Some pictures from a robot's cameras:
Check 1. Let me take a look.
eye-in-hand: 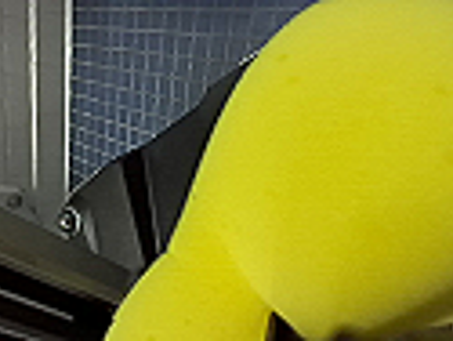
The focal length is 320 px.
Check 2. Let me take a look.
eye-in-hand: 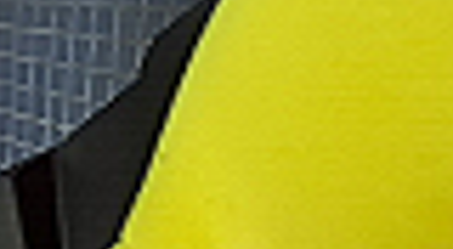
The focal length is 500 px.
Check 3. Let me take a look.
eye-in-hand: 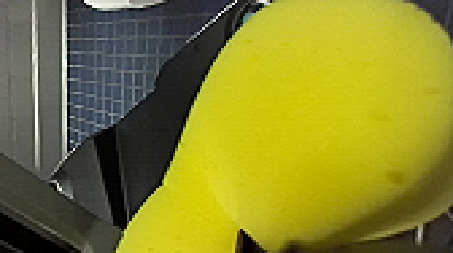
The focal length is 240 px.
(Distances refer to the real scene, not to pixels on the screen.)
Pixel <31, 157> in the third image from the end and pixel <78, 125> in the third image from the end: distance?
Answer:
7.0 in.
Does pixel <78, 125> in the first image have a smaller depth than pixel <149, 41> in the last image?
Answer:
No.
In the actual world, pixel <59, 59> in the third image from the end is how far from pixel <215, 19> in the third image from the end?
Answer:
23.6 in.
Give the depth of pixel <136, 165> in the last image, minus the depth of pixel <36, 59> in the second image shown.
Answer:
-16.8 in.
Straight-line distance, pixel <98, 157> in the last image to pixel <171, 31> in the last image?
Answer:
15.8 in.
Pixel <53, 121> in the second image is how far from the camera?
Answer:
33.6 in.
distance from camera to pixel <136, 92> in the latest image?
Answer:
29.7 in.
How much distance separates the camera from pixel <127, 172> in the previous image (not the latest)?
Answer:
17.1 in.
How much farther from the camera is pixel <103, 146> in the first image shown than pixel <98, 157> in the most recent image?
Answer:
21.8 in.
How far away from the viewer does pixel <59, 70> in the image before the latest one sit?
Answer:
32.9 in.
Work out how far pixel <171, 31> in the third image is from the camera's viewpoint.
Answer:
25.8 in.
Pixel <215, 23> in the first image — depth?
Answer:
27.4 in.
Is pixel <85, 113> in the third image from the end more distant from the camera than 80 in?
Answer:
No.
